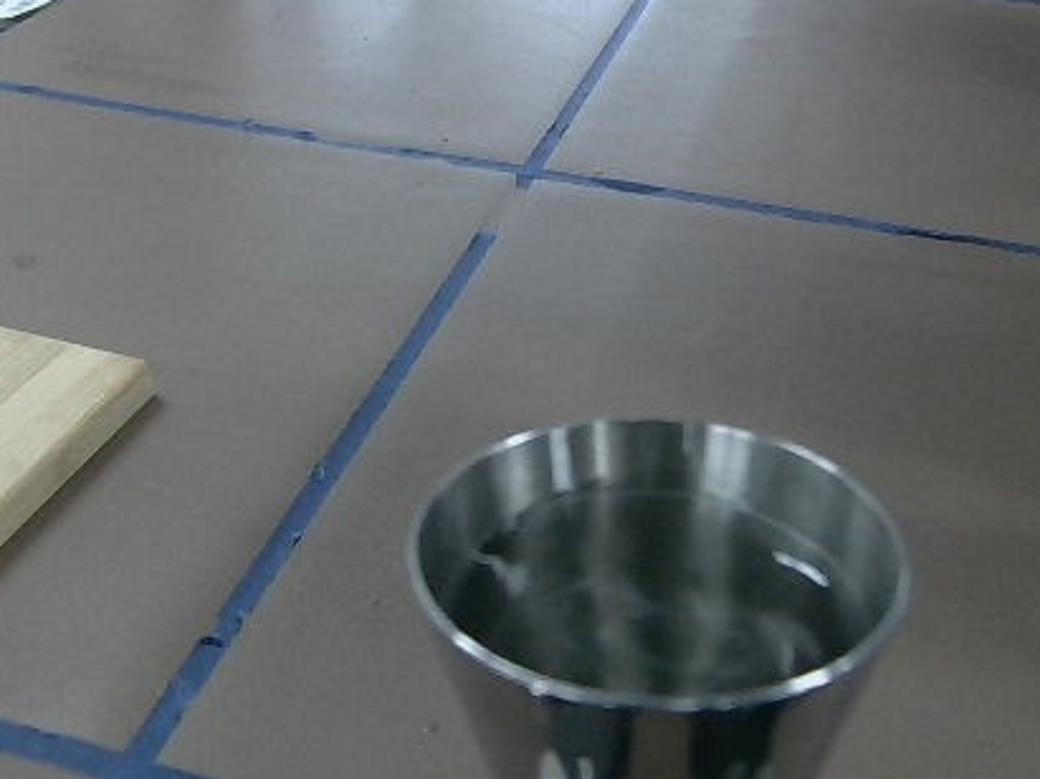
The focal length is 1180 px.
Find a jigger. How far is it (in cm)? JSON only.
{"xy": [664, 600], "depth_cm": 14.7}
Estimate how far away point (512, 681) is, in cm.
11.0
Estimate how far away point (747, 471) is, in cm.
14.7
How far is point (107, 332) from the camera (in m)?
0.517
